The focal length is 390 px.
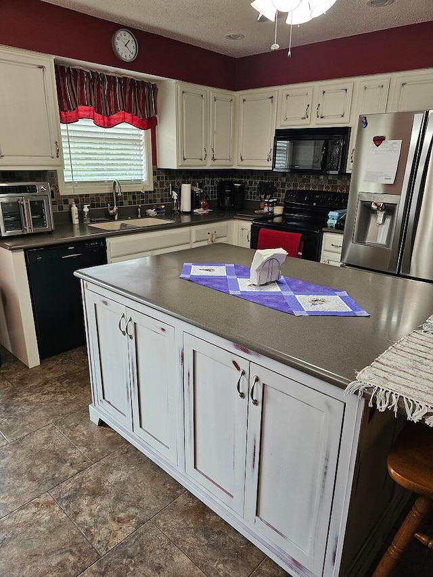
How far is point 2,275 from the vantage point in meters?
2.86

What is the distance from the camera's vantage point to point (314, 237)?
11.8 feet

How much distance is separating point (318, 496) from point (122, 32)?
3.67 m

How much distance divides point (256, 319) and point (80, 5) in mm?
2866

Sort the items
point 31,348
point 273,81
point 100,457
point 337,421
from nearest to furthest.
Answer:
1. point 337,421
2. point 100,457
3. point 31,348
4. point 273,81

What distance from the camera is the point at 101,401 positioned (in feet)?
7.26

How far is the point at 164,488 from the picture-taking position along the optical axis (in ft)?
6.14

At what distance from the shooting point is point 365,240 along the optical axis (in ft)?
10.2

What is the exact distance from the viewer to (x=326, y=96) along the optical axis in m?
3.67

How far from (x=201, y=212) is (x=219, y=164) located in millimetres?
570

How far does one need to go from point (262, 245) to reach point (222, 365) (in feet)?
7.07

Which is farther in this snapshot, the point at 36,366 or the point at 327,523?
the point at 36,366

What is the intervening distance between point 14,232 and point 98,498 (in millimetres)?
1946

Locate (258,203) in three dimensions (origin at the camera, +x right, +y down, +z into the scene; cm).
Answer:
(52, -104, 473)

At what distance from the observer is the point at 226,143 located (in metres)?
4.38

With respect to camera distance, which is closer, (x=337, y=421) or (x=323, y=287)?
(x=337, y=421)

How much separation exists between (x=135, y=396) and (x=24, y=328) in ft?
4.55

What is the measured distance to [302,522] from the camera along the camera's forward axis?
1331 millimetres

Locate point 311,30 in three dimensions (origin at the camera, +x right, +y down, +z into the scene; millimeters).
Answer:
(833, -2265, 3404)

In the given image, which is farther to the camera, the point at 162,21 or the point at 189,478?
the point at 162,21

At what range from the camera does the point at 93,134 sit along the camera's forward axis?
3.65 m

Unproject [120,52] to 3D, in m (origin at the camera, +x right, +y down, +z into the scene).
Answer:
(-0.82, -2.01, 3.31)

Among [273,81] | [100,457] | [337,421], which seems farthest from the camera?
[273,81]
